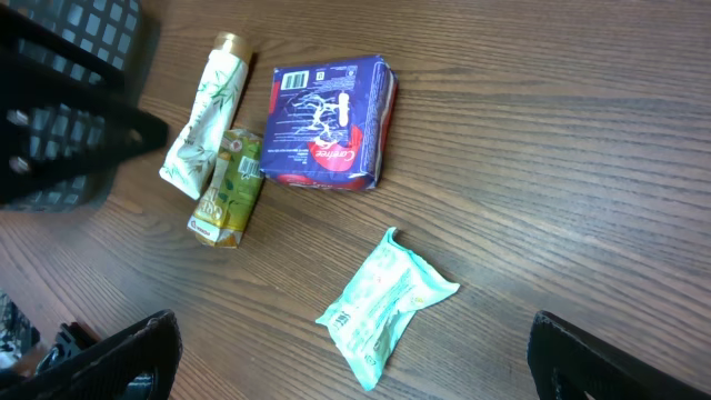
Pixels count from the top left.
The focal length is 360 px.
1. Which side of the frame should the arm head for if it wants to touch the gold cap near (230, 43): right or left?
Left
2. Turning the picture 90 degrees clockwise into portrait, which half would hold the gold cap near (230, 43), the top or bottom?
Top
